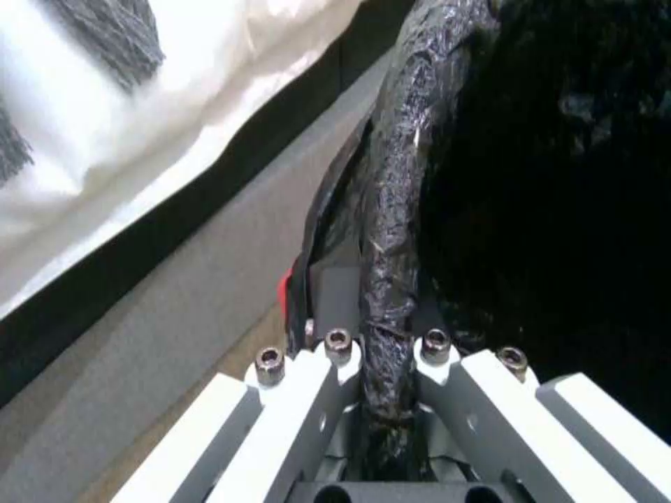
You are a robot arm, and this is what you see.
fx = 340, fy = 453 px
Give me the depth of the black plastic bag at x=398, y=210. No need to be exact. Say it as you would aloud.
ten centimetres
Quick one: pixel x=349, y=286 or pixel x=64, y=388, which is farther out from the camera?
pixel x=64, y=388
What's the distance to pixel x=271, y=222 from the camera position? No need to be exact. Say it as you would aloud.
forty-seven centimetres
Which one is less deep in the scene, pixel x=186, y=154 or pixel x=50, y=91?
pixel x=50, y=91
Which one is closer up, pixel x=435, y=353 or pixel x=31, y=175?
pixel x=435, y=353
